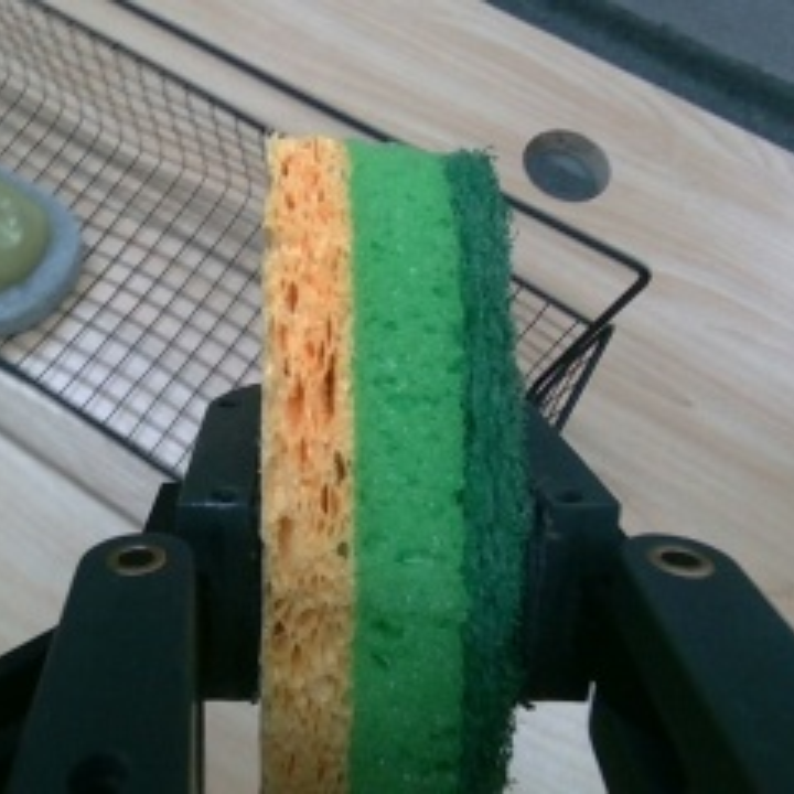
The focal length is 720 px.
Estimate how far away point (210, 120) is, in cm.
39.8
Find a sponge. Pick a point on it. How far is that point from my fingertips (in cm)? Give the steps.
Where the fingertips would meet: at (360, 438), depth ≈ 11.2 cm
Sponge: at (395, 478), depth ≈ 7.1 cm
Forward = object depth - fingertip depth = 7.1 - 11.2 = -4.1 cm
Right of the fingertips ≈ 0.0 cm
Down from the fingertips ≈ 0.2 cm
Straight-line distance = √(forward² + right² + down²) = √((-4.1)² + 0.0² + 0.2²) = 4.1 cm
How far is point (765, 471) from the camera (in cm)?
34.1
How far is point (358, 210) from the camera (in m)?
0.079
